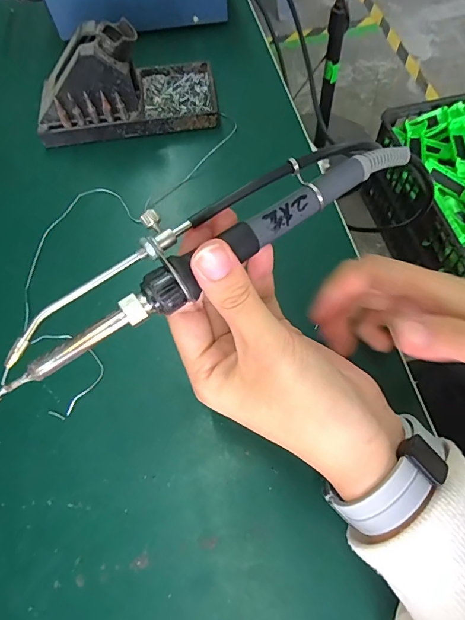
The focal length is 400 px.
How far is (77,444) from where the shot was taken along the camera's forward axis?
0.813 feet

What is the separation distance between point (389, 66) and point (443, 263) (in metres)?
1.03

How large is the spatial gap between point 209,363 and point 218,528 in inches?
4.27

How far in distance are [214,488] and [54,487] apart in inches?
3.78

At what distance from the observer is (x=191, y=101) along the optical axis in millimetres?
372

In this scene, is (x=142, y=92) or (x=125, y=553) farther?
(x=142, y=92)

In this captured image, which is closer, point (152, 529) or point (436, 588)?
point (436, 588)

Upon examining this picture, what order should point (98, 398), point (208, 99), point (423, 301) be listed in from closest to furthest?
1. point (423, 301)
2. point (98, 398)
3. point (208, 99)

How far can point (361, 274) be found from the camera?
21.2cm

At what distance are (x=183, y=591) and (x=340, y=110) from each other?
1.51m

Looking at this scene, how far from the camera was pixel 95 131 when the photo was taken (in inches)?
13.91

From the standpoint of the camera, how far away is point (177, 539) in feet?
0.74

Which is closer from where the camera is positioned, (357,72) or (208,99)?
(208,99)

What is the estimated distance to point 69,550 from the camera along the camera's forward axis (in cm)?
22.3

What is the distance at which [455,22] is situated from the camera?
1.61 m

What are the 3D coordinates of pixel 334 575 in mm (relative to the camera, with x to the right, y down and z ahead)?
(55, 144, 215)

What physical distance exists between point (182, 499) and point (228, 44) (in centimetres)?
45.3

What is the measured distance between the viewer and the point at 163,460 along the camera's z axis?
0.797 feet

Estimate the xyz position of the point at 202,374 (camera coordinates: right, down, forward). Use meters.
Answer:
(-0.014, 0.030, 0.183)

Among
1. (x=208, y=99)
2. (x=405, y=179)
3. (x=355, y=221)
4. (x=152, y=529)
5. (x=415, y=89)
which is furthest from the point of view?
(x=415, y=89)

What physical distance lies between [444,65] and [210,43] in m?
1.51

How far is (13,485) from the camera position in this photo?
0.787ft

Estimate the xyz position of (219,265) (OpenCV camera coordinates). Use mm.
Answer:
(-5, -18, 157)
